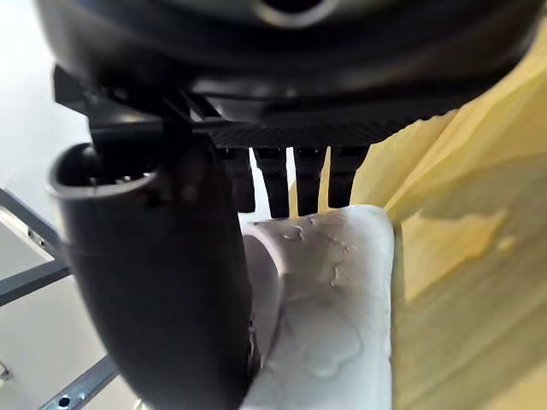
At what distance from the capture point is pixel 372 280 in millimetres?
97

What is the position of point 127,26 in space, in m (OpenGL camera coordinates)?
(-0.024, 0.030, -0.041)

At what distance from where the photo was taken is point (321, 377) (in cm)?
6.9

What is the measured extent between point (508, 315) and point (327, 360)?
46mm

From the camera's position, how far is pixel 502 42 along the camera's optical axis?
1.86 inches

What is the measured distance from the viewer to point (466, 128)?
5.19 inches

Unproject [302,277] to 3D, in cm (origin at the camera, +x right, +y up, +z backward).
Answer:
(0.9, -2.5, -9.3)

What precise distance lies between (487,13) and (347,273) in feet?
0.266

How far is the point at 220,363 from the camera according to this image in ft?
0.197

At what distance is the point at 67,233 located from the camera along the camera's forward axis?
0.043 m

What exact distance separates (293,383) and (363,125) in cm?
7.0

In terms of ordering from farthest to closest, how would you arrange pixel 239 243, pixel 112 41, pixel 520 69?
pixel 520 69 → pixel 239 243 → pixel 112 41

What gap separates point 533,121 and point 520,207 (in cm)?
4.2

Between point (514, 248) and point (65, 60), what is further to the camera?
point (514, 248)

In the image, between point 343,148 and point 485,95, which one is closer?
point 343,148

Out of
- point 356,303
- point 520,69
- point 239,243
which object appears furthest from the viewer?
point 520,69

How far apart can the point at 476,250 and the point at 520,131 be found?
54 millimetres

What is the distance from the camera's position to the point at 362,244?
0.111 metres

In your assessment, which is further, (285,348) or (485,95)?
(485,95)

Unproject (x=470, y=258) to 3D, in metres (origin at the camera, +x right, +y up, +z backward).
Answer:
(0.061, -0.016, -0.081)

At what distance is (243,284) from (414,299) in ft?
0.208

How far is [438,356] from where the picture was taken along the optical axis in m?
0.070

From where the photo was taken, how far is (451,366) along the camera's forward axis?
6.6 cm
